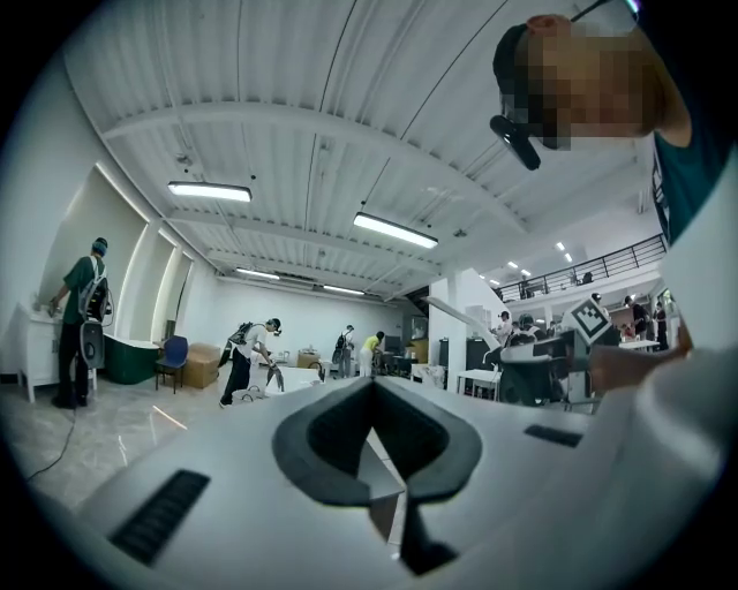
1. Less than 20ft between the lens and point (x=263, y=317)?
yes
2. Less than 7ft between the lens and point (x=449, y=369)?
no
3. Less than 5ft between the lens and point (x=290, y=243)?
no
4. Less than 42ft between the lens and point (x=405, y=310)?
yes
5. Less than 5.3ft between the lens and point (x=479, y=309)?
no
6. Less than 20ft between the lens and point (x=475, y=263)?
yes
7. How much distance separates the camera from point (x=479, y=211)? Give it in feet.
about 6.4ft
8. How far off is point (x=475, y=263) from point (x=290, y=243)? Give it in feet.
about 11.8ft
